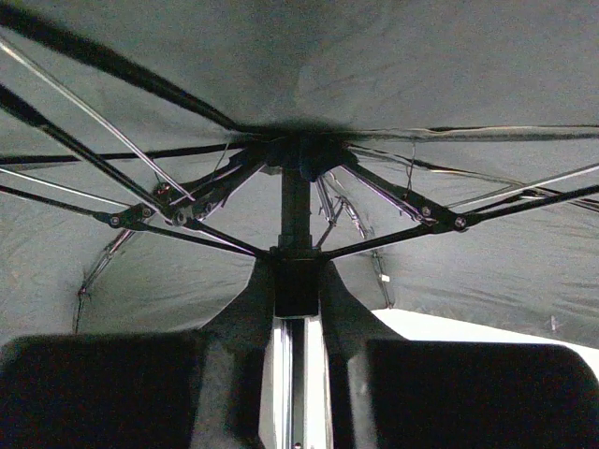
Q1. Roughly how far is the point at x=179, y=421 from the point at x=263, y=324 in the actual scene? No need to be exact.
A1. Roughly 2 inches in a straight line.

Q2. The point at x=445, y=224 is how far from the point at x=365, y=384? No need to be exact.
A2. About 3 inches.

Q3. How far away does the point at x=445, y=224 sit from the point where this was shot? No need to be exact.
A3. I'd estimate 4 inches.

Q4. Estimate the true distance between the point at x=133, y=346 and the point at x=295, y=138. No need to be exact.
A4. It comes to 3 inches.

